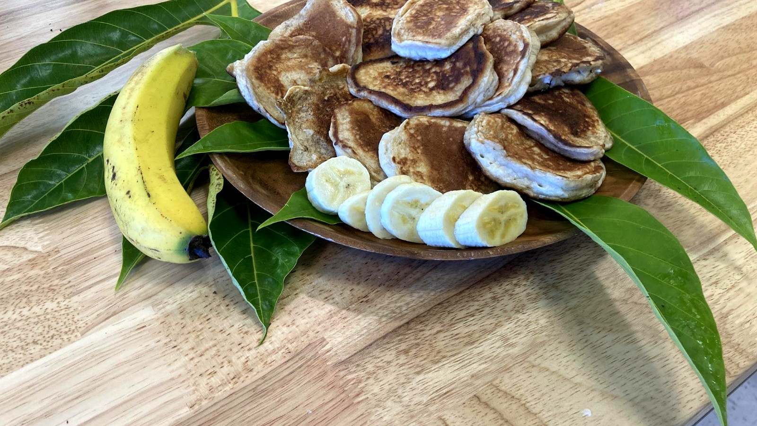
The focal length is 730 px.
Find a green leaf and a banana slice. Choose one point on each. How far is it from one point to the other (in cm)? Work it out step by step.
Green leaf: pixel (251, 247), depth ≈ 44.9 cm
Banana slice: pixel (492, 220), depth ≈ 41.9 cm
Gap in the image plane ≈ 14.5 cm
Depth gap = 44.9 - 41.9 = 3.0 cm
Distance = √(gap in the image plane² + depth gap²) = √(14.5² + 3.0²) = 14.8 cm
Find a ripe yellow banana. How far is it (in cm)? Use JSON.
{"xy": [153, 160], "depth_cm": 46.6}
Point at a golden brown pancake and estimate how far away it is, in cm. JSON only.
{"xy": [427, 83], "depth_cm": 49.3}
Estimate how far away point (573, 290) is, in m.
0.450
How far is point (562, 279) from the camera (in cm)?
45.6
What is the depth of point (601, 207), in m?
0.442
